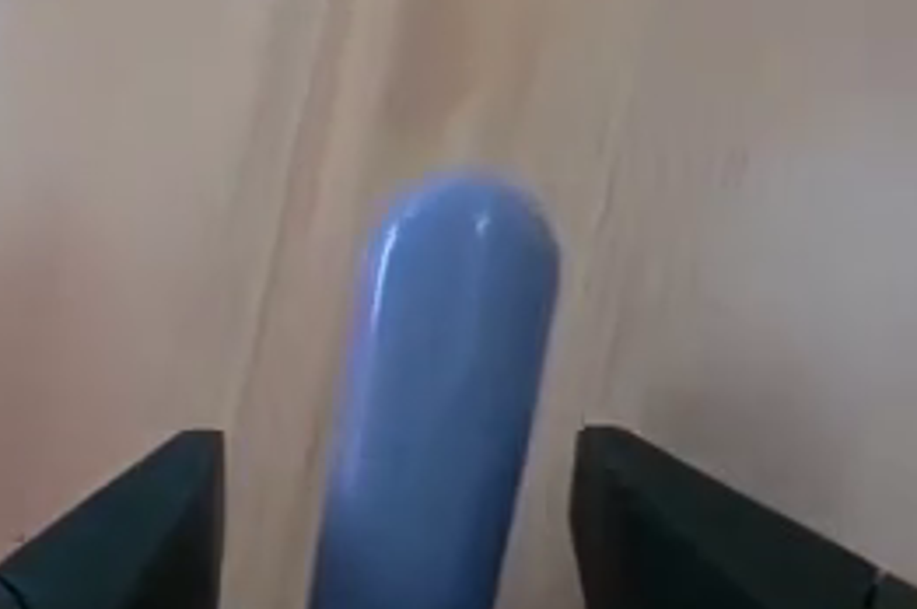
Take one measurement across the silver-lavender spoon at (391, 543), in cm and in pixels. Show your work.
Actual size ≈ 1.5 cm
Edges: (324, 531), (503, 565)
Size in the image = √((503 − 324)² + (565 − 531)²) = 182 px
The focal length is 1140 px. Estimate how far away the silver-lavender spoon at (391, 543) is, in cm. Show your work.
Distance = focal length × actual size ÷ size in the image = 1140 × 1.5 ÷ 182 = 9.4 cm
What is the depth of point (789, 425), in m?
0.110
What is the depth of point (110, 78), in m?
0.145
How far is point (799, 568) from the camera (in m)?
0.075
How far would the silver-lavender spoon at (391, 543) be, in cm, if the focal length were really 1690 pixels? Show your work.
Distance = focal length × actual size ÷ size in the image = 1690 × 1.5 ÷ 182 = 13.9 cm
